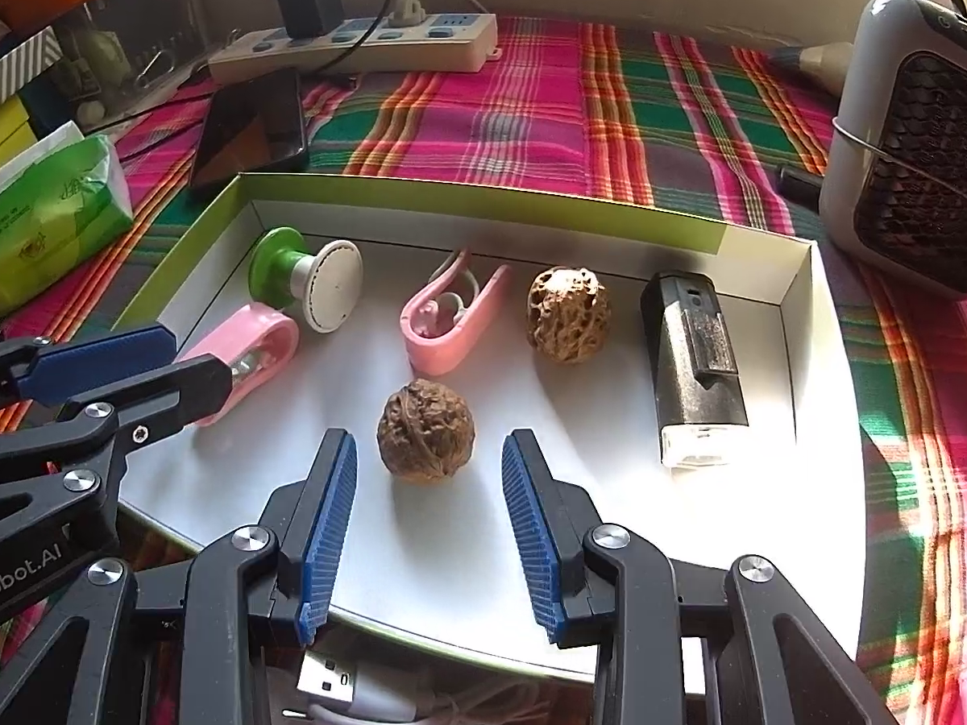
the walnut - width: 0.028 meters
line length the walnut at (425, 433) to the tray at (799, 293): 0.145 meters
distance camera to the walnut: 0.131 meters
